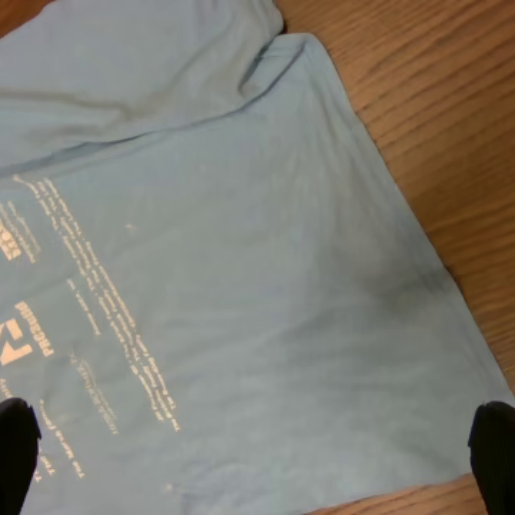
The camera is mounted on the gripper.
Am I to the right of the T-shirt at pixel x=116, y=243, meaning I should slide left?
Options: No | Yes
Yes
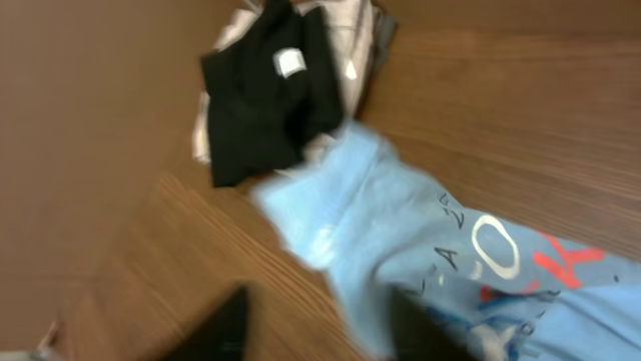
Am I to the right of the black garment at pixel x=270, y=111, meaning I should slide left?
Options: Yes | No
Yes
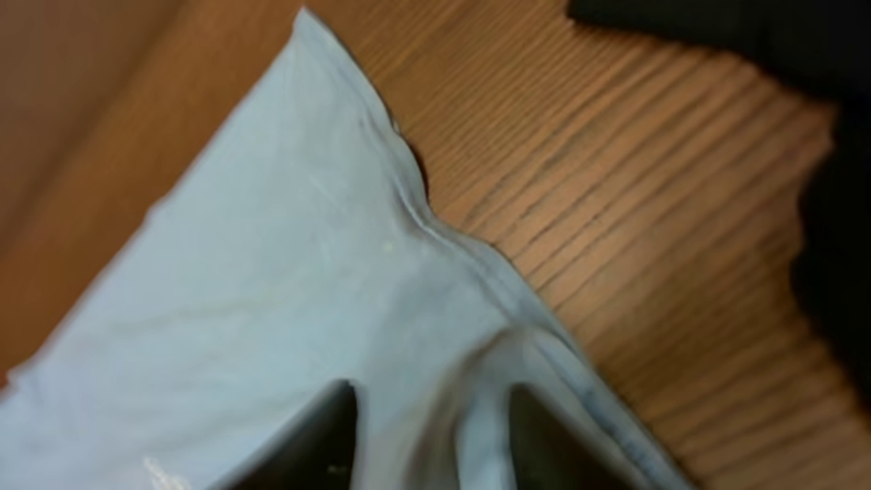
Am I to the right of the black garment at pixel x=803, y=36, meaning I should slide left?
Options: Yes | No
No
